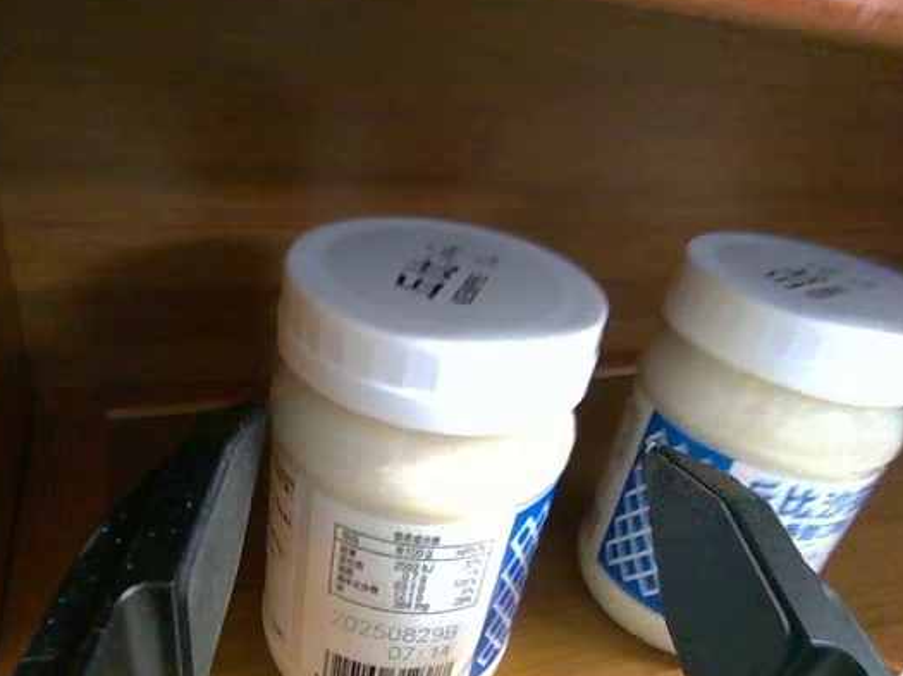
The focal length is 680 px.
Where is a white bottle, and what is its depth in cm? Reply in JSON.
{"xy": [441, 343], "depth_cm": 10.3}
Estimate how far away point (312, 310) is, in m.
0.11
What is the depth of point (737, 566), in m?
0.08
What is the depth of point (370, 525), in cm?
11.8
